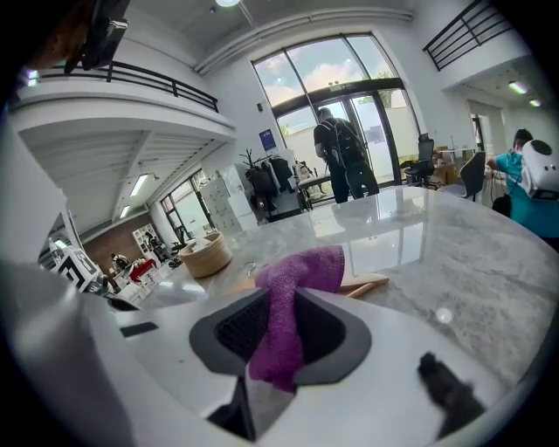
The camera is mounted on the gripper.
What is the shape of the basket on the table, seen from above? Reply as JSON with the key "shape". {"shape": "round"}
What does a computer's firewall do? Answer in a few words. Filters network traffic
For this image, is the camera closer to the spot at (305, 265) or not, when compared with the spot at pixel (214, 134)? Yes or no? Yes.
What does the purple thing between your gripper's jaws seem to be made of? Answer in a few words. Soft, fuzzy fabric
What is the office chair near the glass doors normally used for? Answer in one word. Sitting
